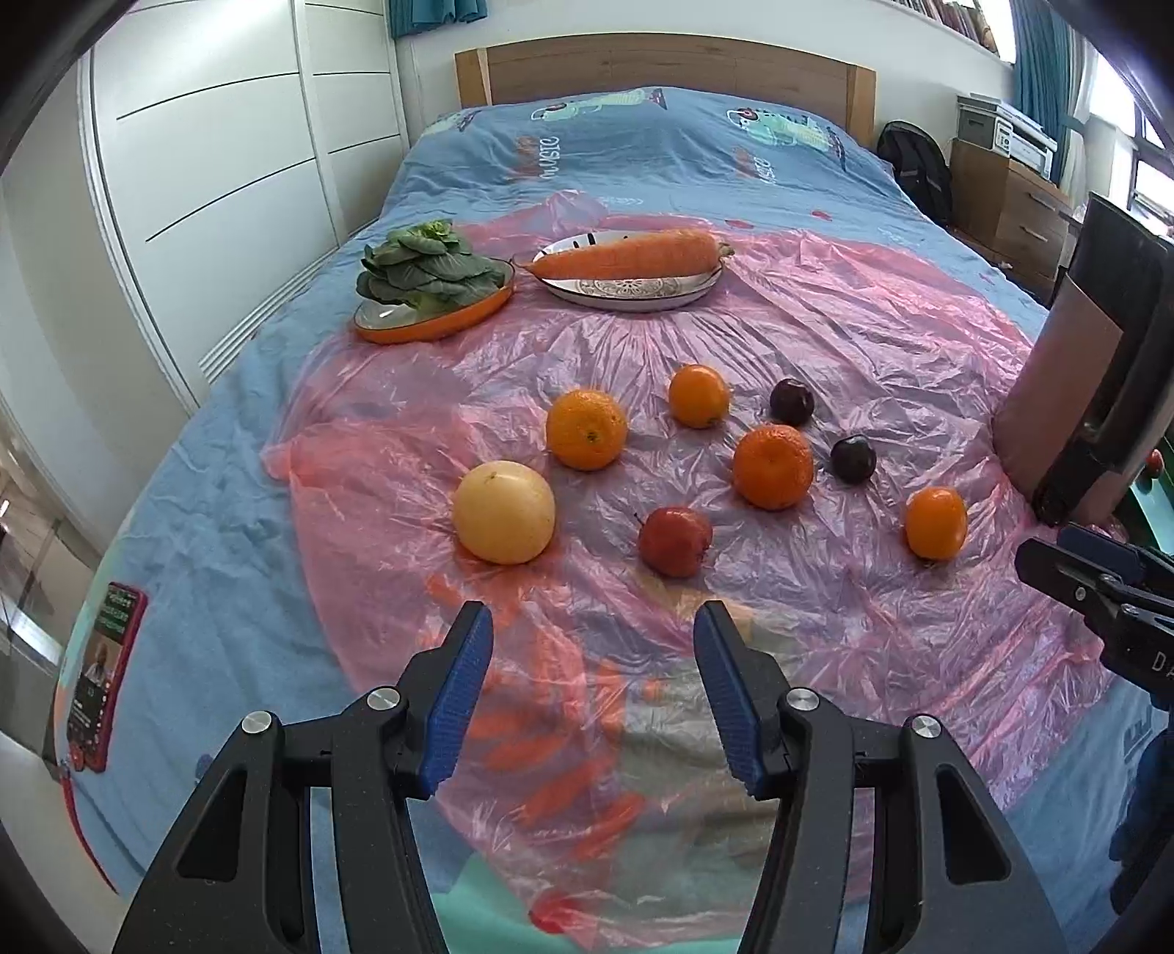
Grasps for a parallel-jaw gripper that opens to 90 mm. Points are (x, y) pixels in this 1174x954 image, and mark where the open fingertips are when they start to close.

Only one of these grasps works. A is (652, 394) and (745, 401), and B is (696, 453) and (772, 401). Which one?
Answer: A

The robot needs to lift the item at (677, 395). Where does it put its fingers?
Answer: [[641, 398], [754, 396]]

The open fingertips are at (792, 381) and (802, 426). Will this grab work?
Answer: Yes

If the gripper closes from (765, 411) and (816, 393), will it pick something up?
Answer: Yes

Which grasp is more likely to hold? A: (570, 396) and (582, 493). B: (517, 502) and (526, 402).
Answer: A

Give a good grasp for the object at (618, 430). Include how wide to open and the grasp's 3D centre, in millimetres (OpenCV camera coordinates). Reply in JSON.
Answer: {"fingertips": [[542, 415], [642, 455]], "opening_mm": 67, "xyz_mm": [1, -35, 249]}

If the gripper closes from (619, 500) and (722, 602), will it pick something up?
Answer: Yes

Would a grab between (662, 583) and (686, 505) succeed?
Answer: Yes

